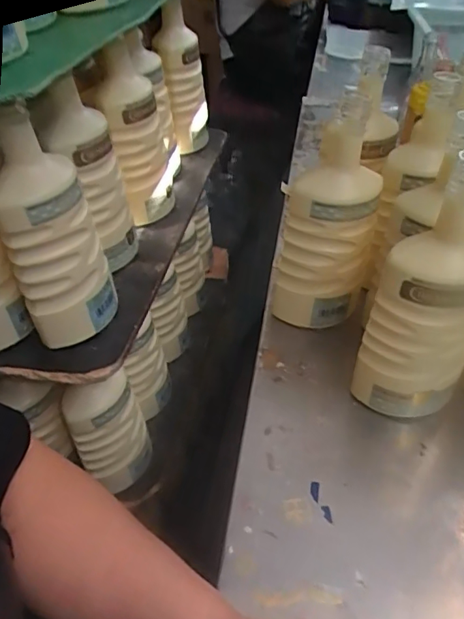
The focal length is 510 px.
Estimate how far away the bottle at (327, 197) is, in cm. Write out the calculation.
Edge pixels: (348, 93), (306, 328)
Physical size ≈ 25.1 cm
Size in pixels = √((348 − 306)² + (328 − 93)²) = 239 px
Distance = focal length × physical size ÷ size in pixels = 510 × 25.1 ÷ 239 = 53.6 cm
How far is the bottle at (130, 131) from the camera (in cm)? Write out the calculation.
Edge pixels: (107, 44), (163, 217)
Physical size ≈ 22.3 cm
Size in pixels = √((163 − 107)² + (217 − 44)²) = 182 px
Distance = focal length × physical size ÷ size in pixels = 510 × 22.3 ÷ 182 = 62.5 cm
